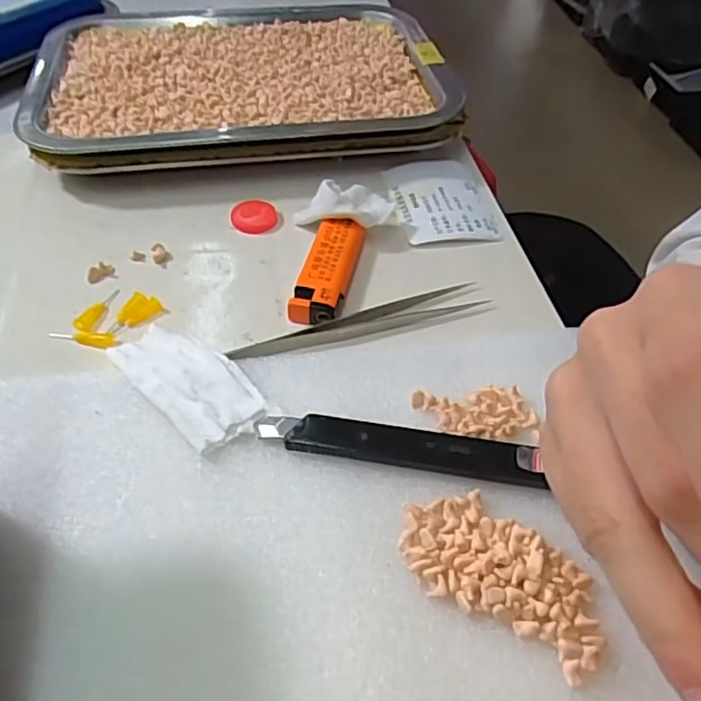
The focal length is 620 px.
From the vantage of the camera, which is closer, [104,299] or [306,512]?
[306,512]

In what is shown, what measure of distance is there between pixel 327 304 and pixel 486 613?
0.490 ft

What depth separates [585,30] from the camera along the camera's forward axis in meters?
2.287

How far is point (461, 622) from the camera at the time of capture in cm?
20.1

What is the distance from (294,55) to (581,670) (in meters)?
0.401

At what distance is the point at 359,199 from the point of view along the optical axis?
0.334m

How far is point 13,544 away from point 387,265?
209 millimetres

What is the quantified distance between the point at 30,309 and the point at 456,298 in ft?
0.677

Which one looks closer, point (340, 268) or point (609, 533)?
point (609, 533)

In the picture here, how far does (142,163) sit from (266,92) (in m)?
0.094

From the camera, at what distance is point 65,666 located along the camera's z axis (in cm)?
18.7

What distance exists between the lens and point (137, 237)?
0.333m

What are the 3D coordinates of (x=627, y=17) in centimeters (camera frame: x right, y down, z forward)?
(92.4, -111.1, 207.2)

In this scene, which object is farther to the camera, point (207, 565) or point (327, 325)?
point (327, 325)

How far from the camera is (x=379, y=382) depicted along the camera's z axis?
26.9cm

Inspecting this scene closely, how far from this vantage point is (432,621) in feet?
0.659

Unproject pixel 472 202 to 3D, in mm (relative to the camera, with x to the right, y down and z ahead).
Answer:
(71, -86, 362)

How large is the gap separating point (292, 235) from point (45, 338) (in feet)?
0.451

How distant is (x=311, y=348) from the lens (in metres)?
0.281

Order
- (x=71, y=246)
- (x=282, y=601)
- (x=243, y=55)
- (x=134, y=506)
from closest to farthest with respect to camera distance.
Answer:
(x=282, y=601) → (x=134, y=506) → (x=71, y=246) → (x=243, y=55)

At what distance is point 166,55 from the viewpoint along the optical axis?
1.386 ft

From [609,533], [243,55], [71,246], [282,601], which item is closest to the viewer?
[609,533]

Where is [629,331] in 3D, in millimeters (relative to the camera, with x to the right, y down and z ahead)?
(66, -4, 146)
